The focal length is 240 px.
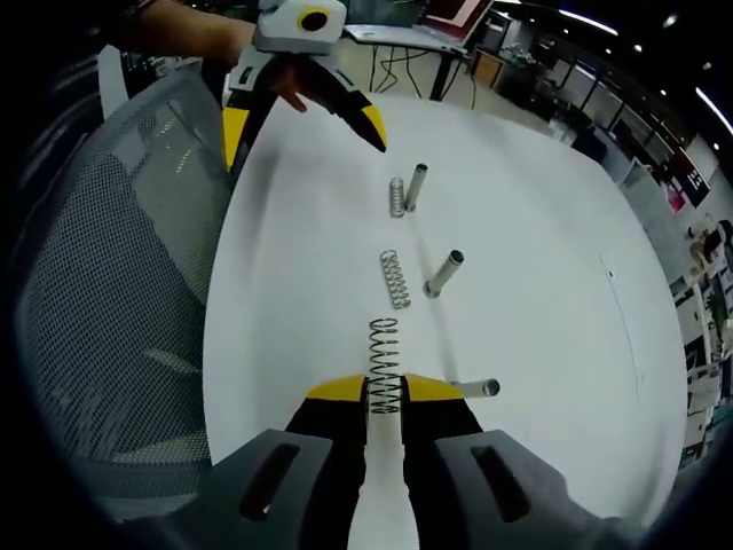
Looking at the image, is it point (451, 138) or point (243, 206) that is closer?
point (243, 206)

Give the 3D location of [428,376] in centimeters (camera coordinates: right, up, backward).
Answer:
(4.3, -8.4, -17.9)

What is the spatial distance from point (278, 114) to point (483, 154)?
38.6cm

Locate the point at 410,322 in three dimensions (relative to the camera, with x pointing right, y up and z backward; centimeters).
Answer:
(3.0, -4.2, -20.1)

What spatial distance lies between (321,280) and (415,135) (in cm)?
30.3

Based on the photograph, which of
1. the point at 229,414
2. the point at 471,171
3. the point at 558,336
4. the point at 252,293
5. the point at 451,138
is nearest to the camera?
the point at 229,414

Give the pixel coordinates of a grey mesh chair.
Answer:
(116, 287)

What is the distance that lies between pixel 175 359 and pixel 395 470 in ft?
0.69

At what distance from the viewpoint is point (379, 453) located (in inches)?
5.67

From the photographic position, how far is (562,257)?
27.7cm

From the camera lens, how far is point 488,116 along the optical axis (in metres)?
0.50

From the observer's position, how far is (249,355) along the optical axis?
0.547 feet

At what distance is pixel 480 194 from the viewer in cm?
30.5

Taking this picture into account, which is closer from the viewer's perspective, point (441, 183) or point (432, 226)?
point (432, 226)

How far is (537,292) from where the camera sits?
9.34 inches

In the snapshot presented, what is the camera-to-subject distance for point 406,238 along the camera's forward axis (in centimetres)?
24.4

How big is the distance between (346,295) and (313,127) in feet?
0.97

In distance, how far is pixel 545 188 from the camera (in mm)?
364
